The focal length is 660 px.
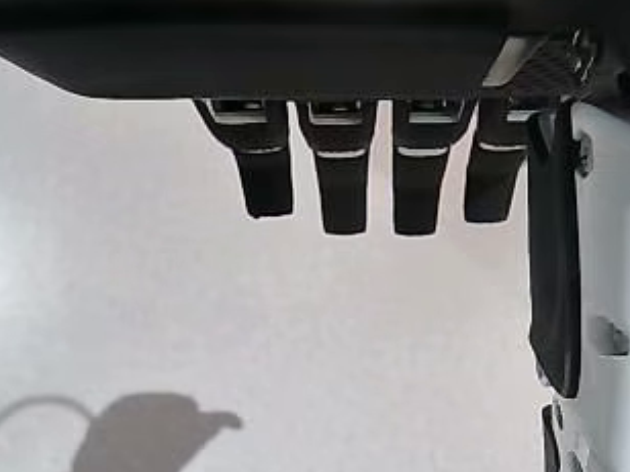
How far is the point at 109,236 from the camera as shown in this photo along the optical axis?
713 millimetres

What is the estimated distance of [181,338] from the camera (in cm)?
68.1

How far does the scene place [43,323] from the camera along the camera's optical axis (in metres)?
0.652

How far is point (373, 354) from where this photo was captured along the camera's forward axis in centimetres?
72.8

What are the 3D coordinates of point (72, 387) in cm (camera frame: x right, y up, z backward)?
(-22.2, -14.1, -63.0)

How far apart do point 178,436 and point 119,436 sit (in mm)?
52

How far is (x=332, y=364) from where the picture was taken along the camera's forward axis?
0.710 meters

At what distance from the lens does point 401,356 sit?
2.414 feet

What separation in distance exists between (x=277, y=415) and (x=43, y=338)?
231 mm

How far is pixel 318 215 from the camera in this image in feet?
2.612

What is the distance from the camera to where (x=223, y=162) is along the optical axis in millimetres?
794

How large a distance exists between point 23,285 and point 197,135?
0.838 feet

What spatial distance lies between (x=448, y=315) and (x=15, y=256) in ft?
1.527

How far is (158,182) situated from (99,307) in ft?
0.520

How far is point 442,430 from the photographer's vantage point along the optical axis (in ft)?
2.309

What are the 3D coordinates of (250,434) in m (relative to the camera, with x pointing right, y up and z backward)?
(-0.063, -0.196, -0.650)

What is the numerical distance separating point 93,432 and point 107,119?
1.144ft

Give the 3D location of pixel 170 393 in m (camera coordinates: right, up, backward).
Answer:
(-0.138, -0.153, -0.650)
